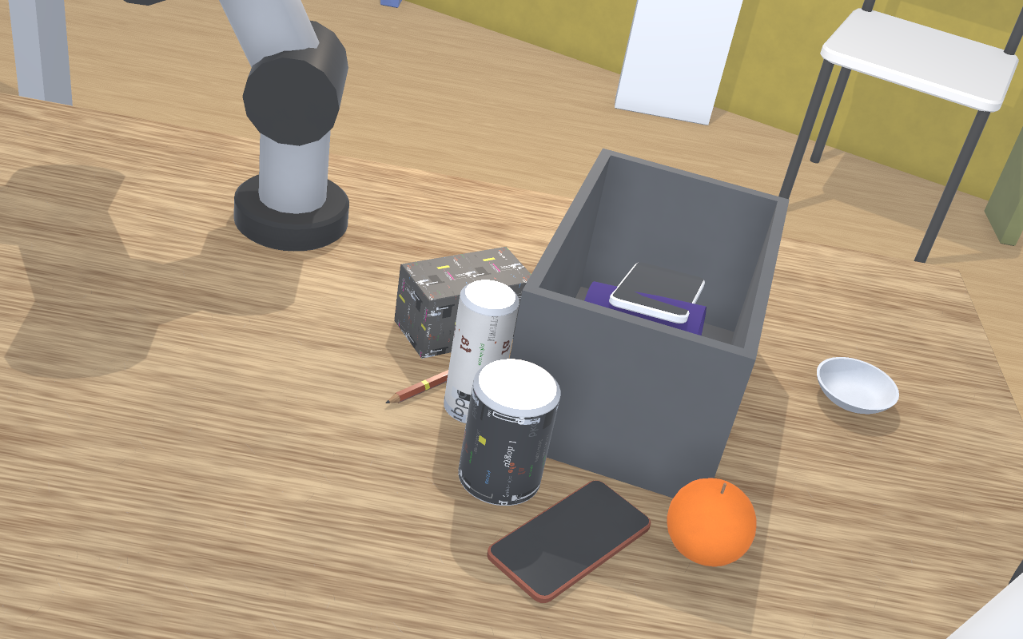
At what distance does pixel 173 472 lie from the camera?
0.95 m

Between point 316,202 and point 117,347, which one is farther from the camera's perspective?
point 316,202

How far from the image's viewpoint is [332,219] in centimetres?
124.7

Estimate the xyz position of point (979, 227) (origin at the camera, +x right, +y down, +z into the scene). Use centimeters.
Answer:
(129.3, -25.5, 310.5)

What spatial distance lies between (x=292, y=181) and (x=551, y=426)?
1.494 ft

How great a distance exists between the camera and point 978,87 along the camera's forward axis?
8.769 ft

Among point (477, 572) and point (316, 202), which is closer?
point (477, 572)

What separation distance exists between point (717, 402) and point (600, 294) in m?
0.18

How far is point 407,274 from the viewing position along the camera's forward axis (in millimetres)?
1116

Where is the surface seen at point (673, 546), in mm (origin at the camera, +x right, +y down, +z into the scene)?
(139, 195, 965)

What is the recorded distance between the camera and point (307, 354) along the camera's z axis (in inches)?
43.37

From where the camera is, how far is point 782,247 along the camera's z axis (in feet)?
4.66

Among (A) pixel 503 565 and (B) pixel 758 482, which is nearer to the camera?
(A) pixel 503 565

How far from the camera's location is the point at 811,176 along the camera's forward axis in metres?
3.20

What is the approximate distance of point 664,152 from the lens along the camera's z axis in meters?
3.18

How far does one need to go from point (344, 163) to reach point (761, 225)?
1.793 feet

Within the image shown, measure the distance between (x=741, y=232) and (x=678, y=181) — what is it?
85 mm
